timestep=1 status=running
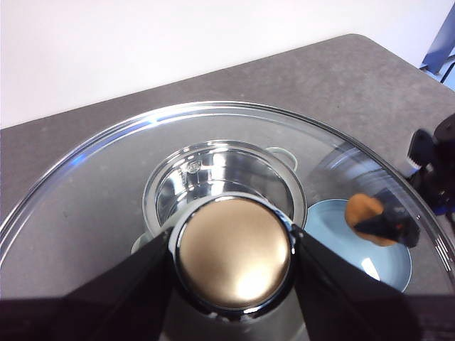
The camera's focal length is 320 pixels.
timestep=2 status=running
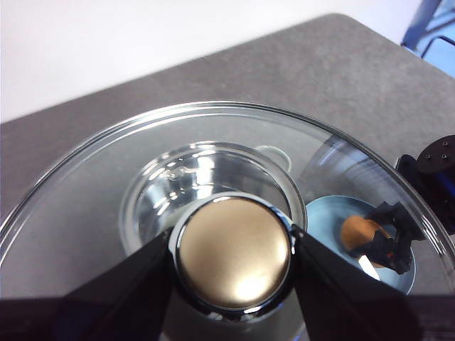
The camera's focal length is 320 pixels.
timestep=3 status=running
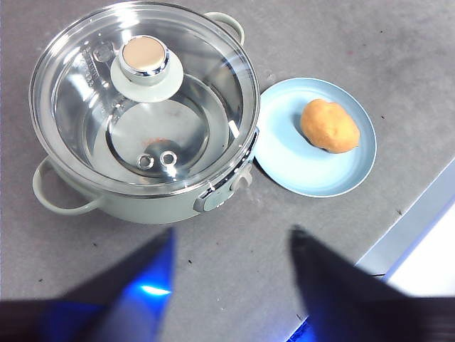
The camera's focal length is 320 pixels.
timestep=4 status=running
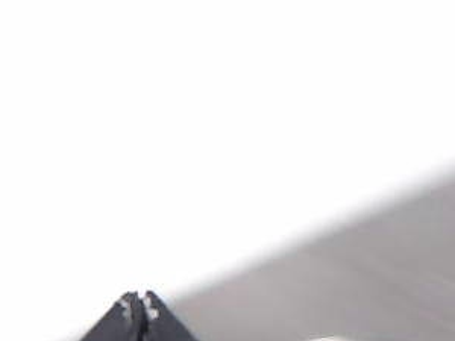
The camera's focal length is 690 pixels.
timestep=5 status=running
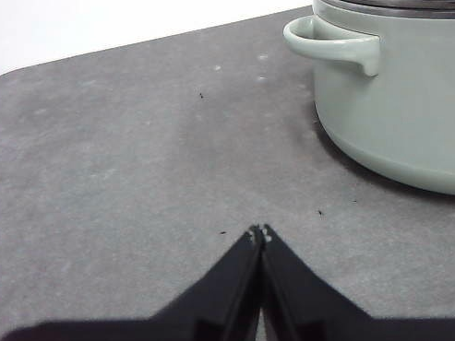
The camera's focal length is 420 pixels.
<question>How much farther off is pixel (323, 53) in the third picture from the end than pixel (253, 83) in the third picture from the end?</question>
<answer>Pixel (323, 53) in the third picture from the end is farther by 20.1cm.</answer>
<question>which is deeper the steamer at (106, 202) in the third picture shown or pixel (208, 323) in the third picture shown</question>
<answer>Pixel (208, 323) in the third picture shown lies farther out.</answer>
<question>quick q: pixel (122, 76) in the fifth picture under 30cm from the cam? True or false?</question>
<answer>False</answer>
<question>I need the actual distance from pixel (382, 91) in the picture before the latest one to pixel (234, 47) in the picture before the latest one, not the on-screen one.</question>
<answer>Looks like 24.0cm.</answer>
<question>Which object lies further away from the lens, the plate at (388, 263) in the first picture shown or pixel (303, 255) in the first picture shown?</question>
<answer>The plate at (388, 263) in the first picture shown.</answer>
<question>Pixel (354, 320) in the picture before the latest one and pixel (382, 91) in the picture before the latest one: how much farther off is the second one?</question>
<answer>Pixel (382, 91) in the picture before the latest one is farther by 17.9cm.</answer>
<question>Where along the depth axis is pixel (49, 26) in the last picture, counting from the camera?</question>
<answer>Pixel (49, 26) in the last picture sits about 71.6cm away.</answer>
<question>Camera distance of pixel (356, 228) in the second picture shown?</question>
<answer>The camera is 52.5cm from pixel (356, 228) in the second picture shown.</answer>
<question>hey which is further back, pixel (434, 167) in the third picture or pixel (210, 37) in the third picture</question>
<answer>That's pixel (434, 167) in the third picture.</answer>
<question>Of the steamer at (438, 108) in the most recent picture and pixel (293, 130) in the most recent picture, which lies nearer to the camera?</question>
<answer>It looks like the steamer at (438, 108) in the most recent picture is nearer.</answer>
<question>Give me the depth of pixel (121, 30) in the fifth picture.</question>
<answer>It's about 74.0cm away.</answer>
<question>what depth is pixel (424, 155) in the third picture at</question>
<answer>Somewhere near 52.4cm.</answer>
